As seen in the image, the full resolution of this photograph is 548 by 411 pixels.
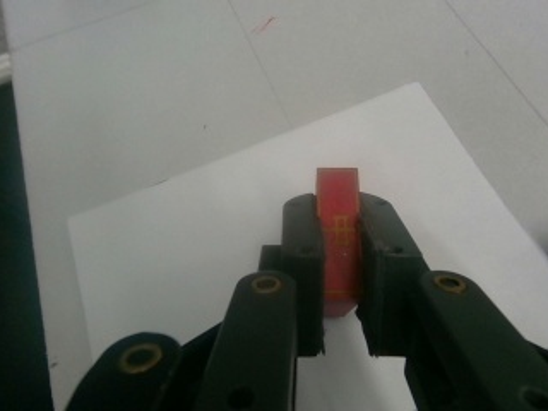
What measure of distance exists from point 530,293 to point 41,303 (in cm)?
16.5

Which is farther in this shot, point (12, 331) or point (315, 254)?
point (12, 331)

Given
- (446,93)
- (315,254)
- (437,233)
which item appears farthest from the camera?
(446,93)

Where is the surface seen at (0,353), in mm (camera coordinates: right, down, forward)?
(-101, 55, 144)

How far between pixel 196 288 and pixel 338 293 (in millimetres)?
60

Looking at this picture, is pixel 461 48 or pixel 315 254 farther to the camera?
pixel 461 48

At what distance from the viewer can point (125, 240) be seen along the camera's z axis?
0.459 ft

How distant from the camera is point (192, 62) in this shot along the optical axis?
17.0 cm

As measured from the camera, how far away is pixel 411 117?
14.4cm

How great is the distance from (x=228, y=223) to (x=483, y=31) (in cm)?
13.9

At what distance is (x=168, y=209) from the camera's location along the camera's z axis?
14.3cm

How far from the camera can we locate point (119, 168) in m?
0.15

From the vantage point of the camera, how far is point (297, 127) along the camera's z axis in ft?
0.49

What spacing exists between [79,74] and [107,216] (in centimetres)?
7.5

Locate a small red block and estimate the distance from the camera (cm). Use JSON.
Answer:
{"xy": [338, 225], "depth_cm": 9.4}

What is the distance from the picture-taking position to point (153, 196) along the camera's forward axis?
146 mm

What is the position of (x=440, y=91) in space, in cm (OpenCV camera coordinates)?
(6.9, -4.7, 14.8)

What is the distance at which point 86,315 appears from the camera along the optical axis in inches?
5.17
